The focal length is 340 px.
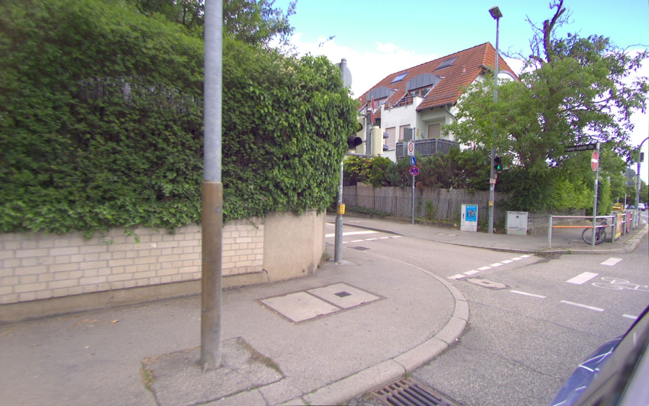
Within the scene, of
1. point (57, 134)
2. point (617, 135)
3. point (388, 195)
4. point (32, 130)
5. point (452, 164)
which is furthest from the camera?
point (388, 195)

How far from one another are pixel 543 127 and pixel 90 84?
14247 millimetres

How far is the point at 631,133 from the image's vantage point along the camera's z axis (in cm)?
1145

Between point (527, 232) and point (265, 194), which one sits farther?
point (527, 232)

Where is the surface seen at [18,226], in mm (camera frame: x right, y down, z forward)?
(-2900, 250, 3228)

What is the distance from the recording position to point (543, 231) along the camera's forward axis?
13.7 metres

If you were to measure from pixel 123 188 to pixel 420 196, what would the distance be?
13.6m

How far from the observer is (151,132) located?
12.4 ft

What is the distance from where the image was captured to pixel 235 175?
4.50 metres

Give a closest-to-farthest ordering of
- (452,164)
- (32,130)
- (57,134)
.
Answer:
(32,130), (57,134), (452,164)

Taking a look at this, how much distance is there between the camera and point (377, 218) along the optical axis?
1687 cm

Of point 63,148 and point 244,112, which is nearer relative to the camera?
point 63,148

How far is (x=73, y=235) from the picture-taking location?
11.5 feet

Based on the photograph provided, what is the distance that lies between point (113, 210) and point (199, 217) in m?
0.95

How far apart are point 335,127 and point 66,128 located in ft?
11.4

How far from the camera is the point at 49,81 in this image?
324cm

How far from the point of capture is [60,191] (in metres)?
3.34

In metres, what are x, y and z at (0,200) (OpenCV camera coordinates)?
(-2.96, 0.02, 3.10)

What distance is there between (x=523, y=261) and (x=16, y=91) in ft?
31.2

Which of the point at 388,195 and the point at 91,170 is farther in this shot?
the point at 388,195

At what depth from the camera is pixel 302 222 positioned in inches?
212

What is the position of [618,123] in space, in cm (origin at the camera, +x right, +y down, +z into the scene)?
(1106, -268, 1244)

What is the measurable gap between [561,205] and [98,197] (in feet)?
58.5
